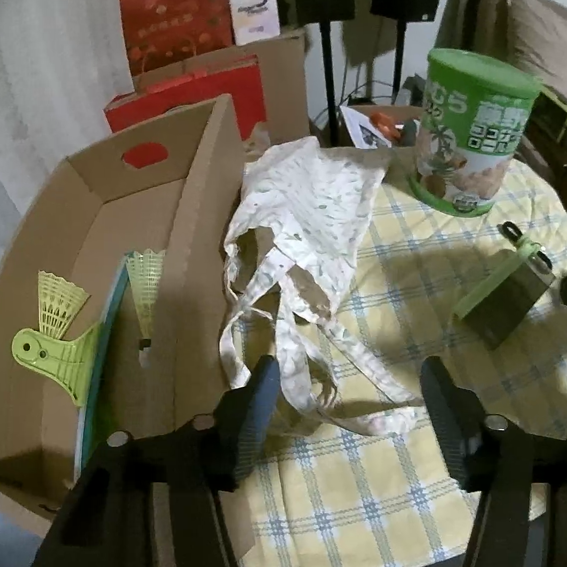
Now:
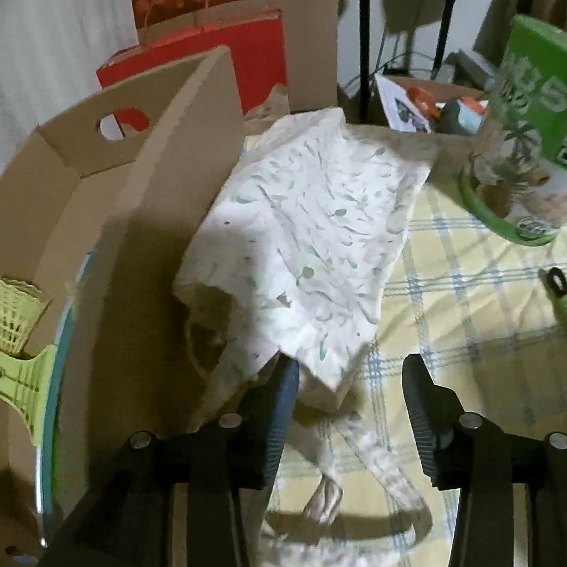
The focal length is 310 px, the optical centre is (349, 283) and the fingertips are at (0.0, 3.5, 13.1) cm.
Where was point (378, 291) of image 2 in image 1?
[354, 251]
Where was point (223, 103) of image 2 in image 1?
[232, 138]
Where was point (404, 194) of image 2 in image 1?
[367, 190]
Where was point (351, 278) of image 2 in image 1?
[335, 244]
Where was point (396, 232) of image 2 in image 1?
[363, 216]
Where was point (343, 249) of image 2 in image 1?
[327, 228]
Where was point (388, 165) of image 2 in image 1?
[354, 173]
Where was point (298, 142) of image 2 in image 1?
[289, 159]
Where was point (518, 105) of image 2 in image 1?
[436, 115]
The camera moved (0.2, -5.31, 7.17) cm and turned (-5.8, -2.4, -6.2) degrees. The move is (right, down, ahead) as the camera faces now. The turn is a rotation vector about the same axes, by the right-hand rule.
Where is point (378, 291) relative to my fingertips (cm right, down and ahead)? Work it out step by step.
Match in image 1: (354, 251)
Lens distortion: small
With the camera's turn undone = (354, 251) rotated by (5.8, 2.4, 6.2) degrees = (372, 220)
Shift in y = 220 - 291 = -71 px
Pixels from centre = 220 - 283 = -63 px
Depth = (focal length * move down - pixels from centre * move ahead) / shift = (310 * (-5.31) - (-63) * 7.17) / (-71) = (-1646.1 - (-451.71)) / (-71) = -1194.39 / (-71) = 16.8 cm
Right of the camera = (x - centre x) * depth / focal length = (378 - 349) * 16.8 / 310 = 1.6 cm
Down from the camera = (y - centre y) * depth / focal length = (291 - 283) * 16.8 / 310 = 0.4 cm
Offset = (right, down, depth) - fingertips = (1.6, 0.4, 16.8) - (0.0, 3.5, 13.1) = (1.6, -3.1, 3.7) cm
Between the fingers? no
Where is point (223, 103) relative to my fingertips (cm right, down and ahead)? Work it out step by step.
Match in image 1: (232, 138)
Lens distortion: too large to triangulate
Depth by eye ≈ 17.5 cm
Right of the camera ≈ -8.7 cm
Down from the camera ≈ -12.4 cm
Offset = (right, down, depth) - fingertips = (-8.7, -12.4, 17.5) - (0.0, 3.5, 13.1) = (-8.7, -15.9, 4.4) cm
Between the fingers? no
